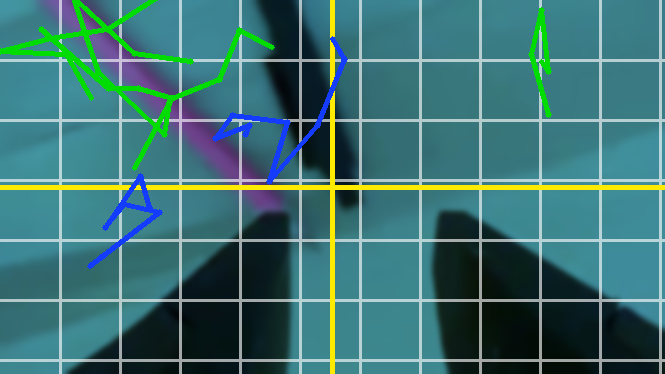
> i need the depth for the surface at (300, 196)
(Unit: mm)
~190mm
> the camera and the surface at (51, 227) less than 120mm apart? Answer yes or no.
No
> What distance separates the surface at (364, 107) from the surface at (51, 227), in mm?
~86mm
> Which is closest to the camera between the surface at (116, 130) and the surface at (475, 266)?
The surface at (475, 266)
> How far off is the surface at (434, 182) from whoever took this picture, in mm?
~191mm
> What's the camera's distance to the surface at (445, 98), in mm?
~185mm
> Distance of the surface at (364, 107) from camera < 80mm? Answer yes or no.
No
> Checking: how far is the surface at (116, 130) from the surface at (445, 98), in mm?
~83mm
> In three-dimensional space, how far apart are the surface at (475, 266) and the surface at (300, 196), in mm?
~107mm
